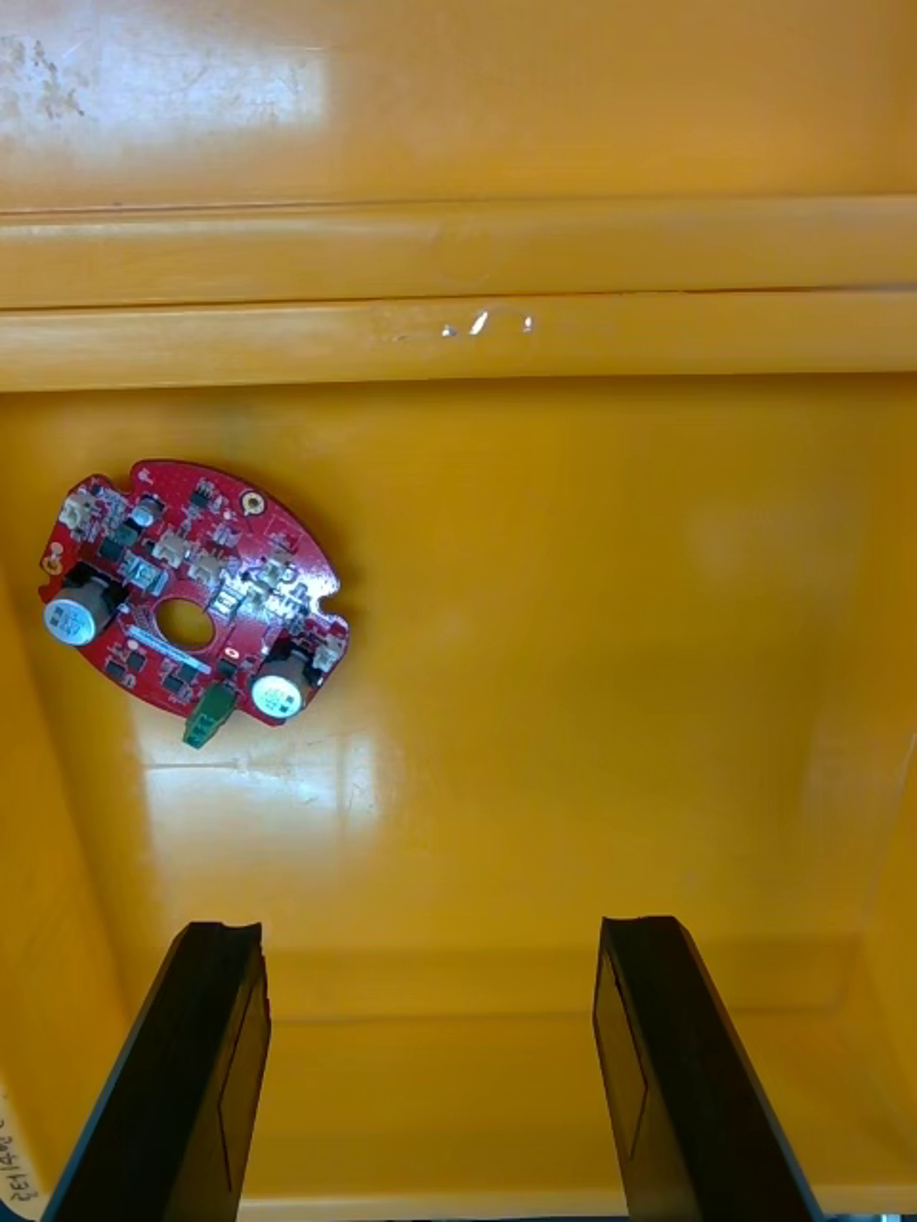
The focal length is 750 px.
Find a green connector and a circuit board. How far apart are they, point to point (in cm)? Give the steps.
Green connector: pixel (214, 707), depth: about 23.4 cm
Circuit board: pixel (262, 587), depth: about 21.6 cm
Gap in the image plane: about 4.2 cm
Depth gap = 23.4 - 21.6 = 1.8 cm
Total distance = sqrt(gap in the image plane^2 + depth gap^2) = sqrt(4.2^2 + 1.8^2) = 4.6 cm
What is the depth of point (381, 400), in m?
0.211
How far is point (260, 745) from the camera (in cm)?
25.9
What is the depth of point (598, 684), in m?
0.249
